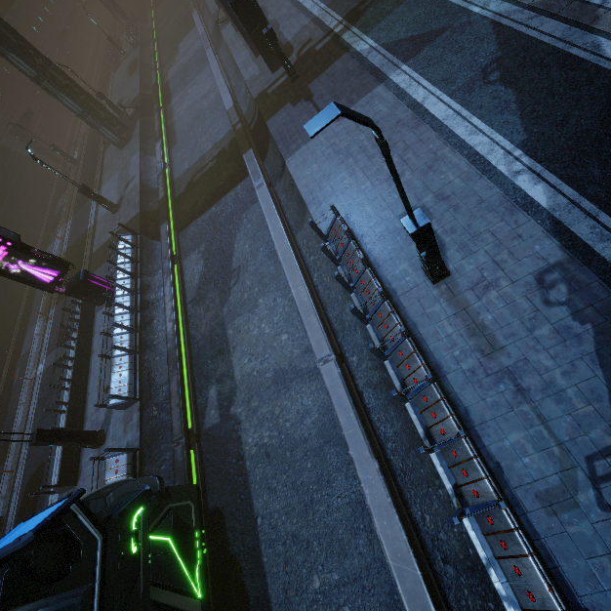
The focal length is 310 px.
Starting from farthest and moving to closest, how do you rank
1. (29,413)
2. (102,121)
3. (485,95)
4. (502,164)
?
(102,121) → (29,413) → (485,95) → (502,164)

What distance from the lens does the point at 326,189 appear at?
12.2 meters

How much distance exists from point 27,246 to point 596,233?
20.1m

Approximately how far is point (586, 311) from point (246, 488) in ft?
34.8

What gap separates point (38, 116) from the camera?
3935 centimetres

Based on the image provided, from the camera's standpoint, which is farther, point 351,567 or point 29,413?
point 29,413

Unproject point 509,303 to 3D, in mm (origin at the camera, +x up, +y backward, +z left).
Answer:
(55, -7459, -4876)

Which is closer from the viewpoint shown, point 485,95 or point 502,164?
point 502,164

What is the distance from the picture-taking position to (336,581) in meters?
8.10

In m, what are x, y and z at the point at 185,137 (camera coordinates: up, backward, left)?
(12.88, -23.95, 9.14)

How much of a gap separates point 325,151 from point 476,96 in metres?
5.57

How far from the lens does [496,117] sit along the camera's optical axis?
31.2 ft

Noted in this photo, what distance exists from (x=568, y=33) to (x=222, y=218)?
49.6ft

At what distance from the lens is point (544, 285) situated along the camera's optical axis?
7222mm

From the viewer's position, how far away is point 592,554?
17.6ft

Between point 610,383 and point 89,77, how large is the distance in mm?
70553

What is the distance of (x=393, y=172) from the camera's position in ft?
17.6

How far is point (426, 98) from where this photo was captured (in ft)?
37.0

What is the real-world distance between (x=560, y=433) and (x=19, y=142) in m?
50.3

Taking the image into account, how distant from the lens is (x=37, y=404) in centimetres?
1774

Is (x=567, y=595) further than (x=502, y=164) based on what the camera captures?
No

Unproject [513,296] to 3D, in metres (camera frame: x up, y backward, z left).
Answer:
(0.22, -7.46, -5.00)

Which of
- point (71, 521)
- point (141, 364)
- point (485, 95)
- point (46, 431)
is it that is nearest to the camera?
point (71, 521)
